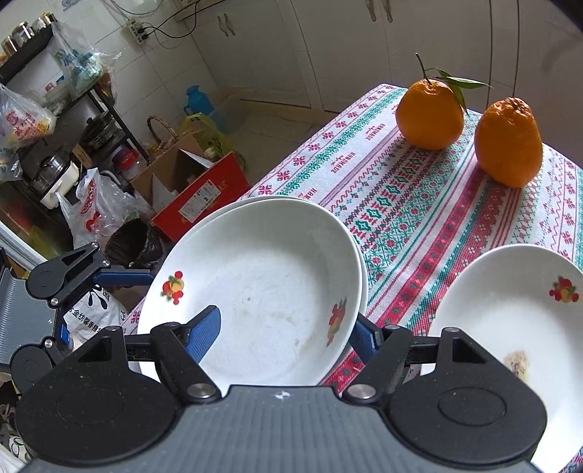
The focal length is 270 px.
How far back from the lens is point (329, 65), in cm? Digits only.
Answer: 94.5
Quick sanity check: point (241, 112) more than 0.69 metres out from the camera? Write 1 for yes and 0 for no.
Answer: 1
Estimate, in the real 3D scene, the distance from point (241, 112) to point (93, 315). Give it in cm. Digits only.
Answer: 143.8
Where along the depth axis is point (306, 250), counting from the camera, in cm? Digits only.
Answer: 18.6
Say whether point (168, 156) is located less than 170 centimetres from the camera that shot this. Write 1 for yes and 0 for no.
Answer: 1
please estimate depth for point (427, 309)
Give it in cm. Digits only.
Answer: 18.3
